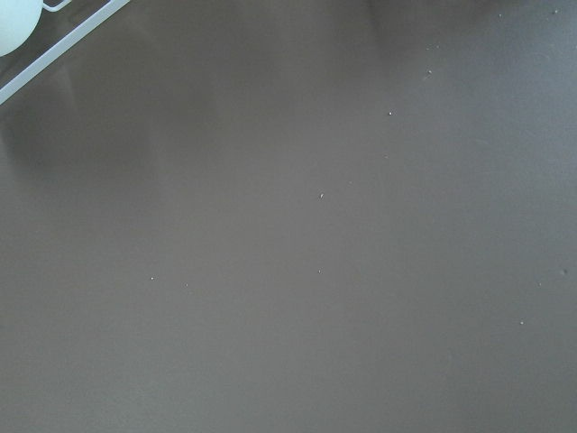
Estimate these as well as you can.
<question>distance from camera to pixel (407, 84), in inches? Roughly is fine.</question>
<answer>Close to 14 in.</answer>
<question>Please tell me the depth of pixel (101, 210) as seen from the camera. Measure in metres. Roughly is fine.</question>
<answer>Pixel (101, 210) sits about 0.36 m away.</answer>
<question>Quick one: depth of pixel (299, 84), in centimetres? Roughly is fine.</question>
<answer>35 cm.</answer>
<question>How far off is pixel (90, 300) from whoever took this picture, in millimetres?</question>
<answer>Its depth is about 363 mm.</answer>
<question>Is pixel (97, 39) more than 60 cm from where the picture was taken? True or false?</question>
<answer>false</answer>
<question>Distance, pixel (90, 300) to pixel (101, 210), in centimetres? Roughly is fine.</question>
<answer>Roughly 8 cm.</answer>
